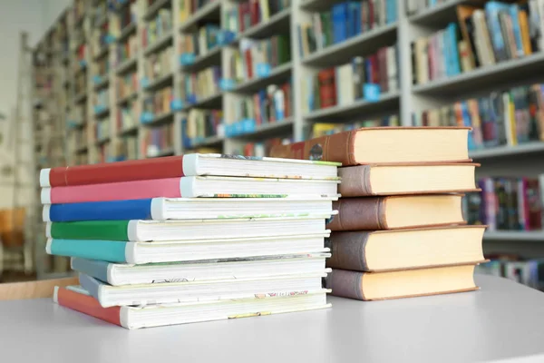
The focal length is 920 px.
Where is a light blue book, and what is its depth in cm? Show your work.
Position in the image: (187, 250)
Edge pixels: (48, 252), (328, 250)
Span in the image = sqrt((328 - 48)^2 + (252 - 250)^2) = 280 px
Physical span: about 27.6 cm
Distance = focal length * physical span / span in the image = 920 * 27.6 / 280 = 90.7 cm
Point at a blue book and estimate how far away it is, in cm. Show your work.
Position in the image: (184, 208)
Edge pixels: (43, 213), (331, 205)
Span in the image = sqrt((331 - 43)^2 + (213 - 205)^2) = 288 px
Physical span: about 28.6 cm
Distance = focal length * physical span / span in the image = 920 * 28.6 / 288 = 91.4 cm
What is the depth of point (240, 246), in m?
0.92
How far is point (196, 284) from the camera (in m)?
0.89
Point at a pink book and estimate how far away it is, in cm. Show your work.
Position in the image: (190, 190)
Edge pixels: (43, 192), (337, 184)
Span in the image = sqrt((337 - 43)^2 + (192 - 184)^2) = 294 px
Physical span: about 29.4 cm
Distance = focal length * physical span / span in the image = 920 * 29.4 / 294 = 92.0 cm
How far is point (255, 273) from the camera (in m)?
0.92
